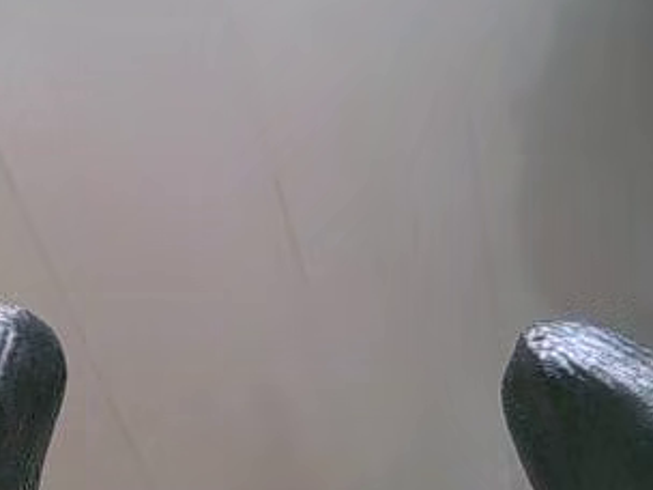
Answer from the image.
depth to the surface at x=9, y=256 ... 23 inches.
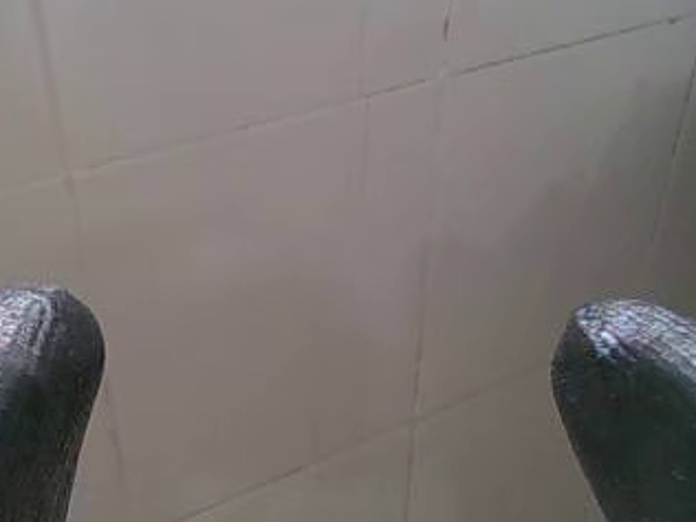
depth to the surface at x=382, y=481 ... 24 inches.
